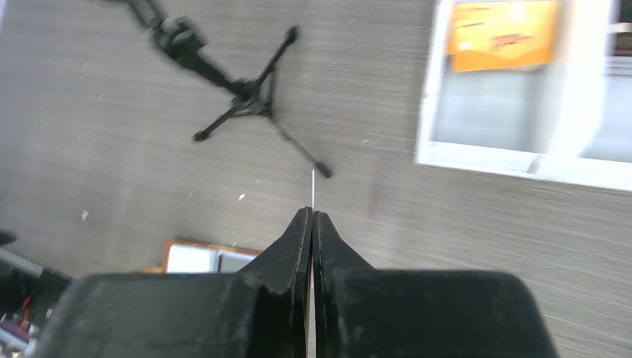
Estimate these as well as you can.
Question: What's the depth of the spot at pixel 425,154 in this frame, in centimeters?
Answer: 32

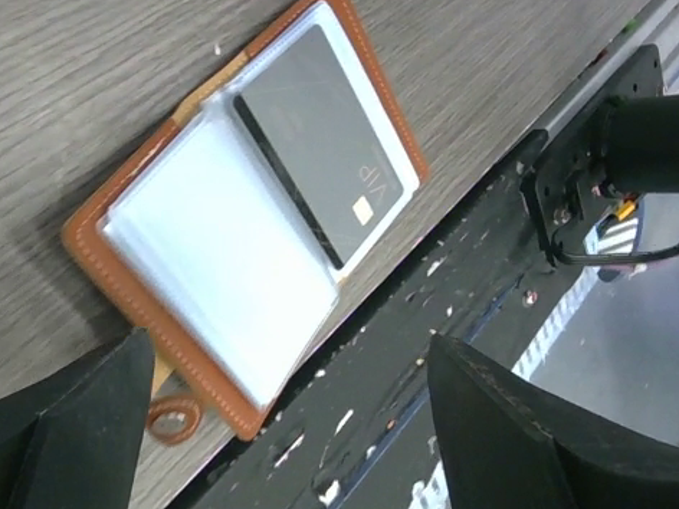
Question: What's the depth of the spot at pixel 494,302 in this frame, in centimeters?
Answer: 37

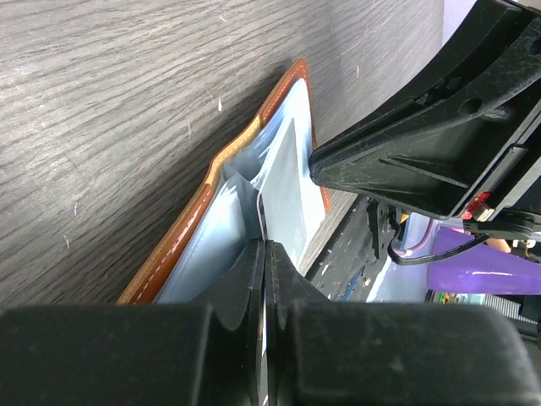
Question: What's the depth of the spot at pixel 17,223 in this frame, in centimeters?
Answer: 9

